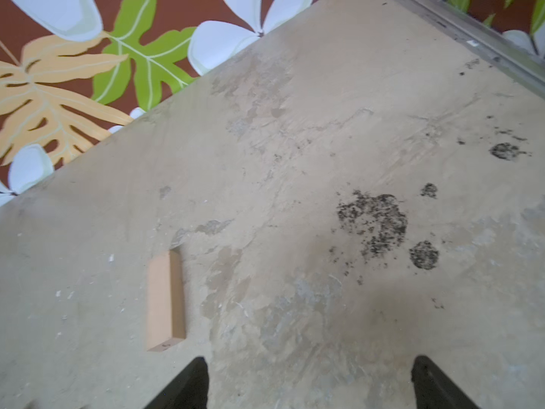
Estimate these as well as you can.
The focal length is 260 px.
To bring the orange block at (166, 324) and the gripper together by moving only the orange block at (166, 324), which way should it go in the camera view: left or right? right
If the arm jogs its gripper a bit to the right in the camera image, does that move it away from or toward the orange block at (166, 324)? away from
